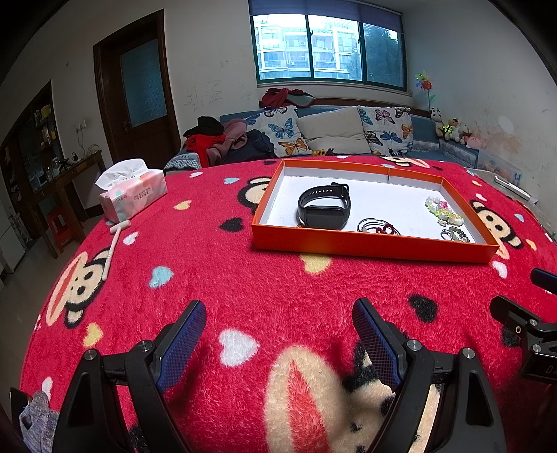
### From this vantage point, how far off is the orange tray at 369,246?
about 19.2 centimeters

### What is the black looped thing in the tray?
A coiled black belt

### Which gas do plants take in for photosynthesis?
Carbon dioxide

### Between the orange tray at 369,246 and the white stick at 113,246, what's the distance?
about 33.6 centimeters

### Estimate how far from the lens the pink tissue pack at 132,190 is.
about 30.0 centimeters

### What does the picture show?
A room with a table under a red patterned cloth, holding an orange-rimmed tray of small accessories and a pack of tissues, with black gripper fingers in the foreground and a sofa behind.

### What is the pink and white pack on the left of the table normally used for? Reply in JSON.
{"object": "tissue pack", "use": "dispensing tissues for wiping or cleaning"}

